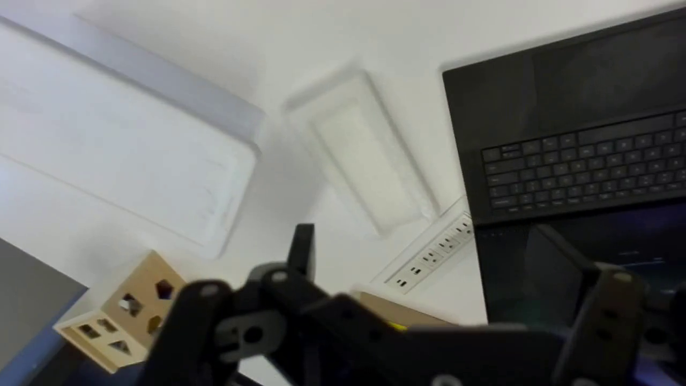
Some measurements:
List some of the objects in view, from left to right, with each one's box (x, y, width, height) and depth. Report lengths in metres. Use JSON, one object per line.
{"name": "white rectangular tray", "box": [0, 23, 256, 236], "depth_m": 0.458}
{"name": "white rectangular tray", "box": [285, 69, 151, 166], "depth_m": 0.515}
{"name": "white power strip", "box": [384, 210, 90, 84], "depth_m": 0.586}
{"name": "black laptop", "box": [443, 10, 243, 312], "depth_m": 0.459}

